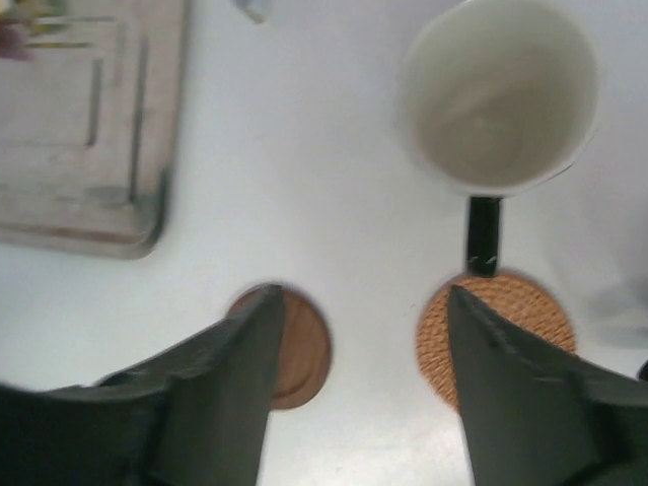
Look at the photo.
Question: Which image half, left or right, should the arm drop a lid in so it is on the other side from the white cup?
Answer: left

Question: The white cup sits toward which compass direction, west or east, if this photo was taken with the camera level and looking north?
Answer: east

